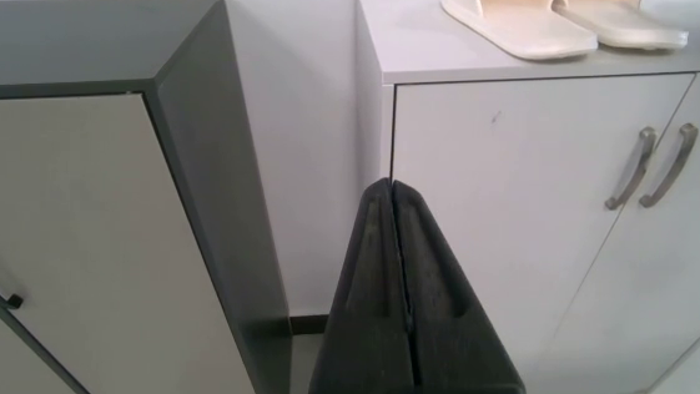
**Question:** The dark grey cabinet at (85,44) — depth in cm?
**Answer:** 39.5cm

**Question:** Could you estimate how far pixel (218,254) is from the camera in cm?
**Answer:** 48.4cm

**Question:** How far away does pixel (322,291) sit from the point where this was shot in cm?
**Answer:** 101.3cm

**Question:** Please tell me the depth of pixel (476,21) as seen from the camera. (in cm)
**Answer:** 42.2cm

